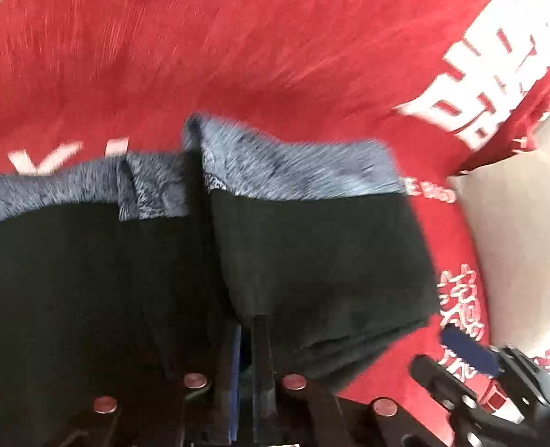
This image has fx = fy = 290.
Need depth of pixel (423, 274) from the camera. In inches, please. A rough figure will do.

9

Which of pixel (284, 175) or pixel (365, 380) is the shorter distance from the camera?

pixel (284, 175)

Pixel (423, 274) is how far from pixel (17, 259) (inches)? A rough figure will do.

12

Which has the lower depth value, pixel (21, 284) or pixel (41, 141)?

pixel (21, 284)

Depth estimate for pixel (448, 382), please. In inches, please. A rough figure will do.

6

